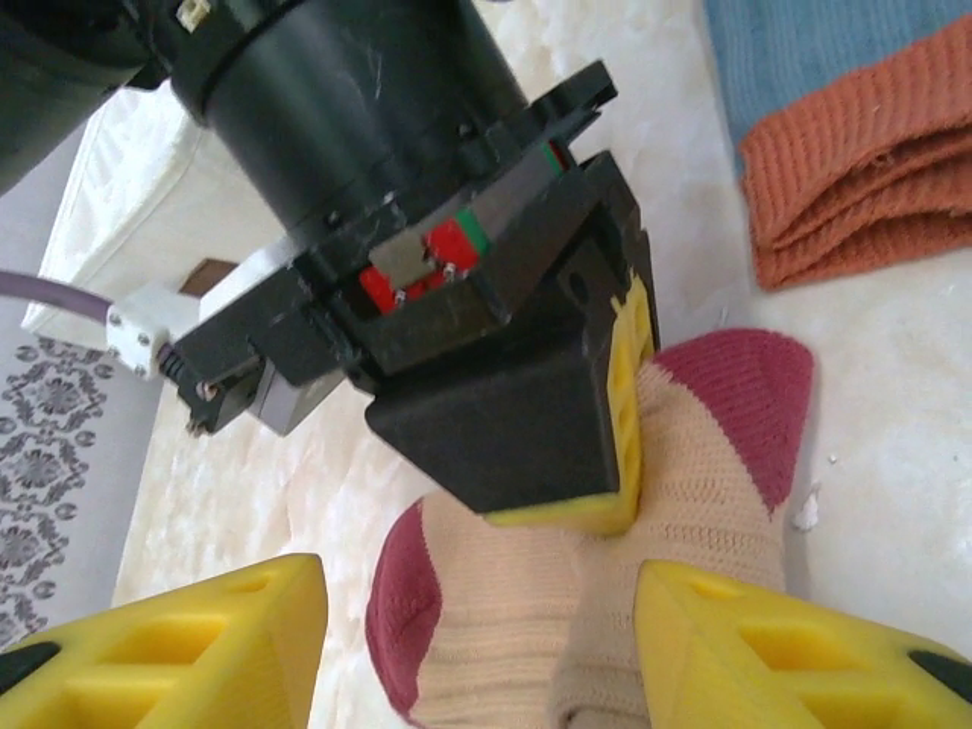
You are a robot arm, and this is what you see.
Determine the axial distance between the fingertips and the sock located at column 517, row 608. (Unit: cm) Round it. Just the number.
6

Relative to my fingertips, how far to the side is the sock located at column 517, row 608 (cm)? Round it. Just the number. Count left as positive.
-1

